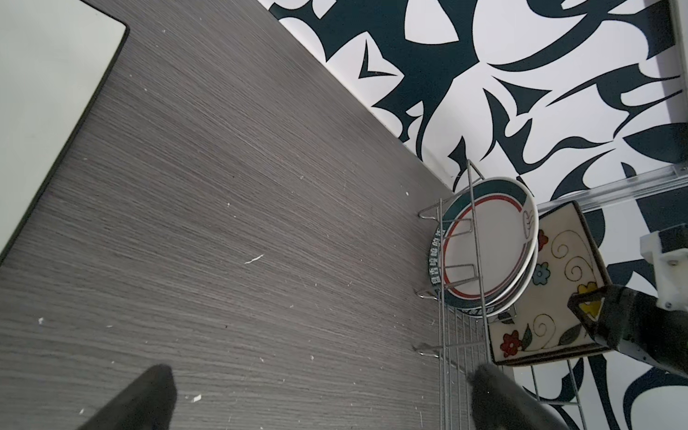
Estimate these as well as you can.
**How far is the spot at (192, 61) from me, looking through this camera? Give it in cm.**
approximately 31 centimeters

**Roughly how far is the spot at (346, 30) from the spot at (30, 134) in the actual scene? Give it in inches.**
approximately 17 inches

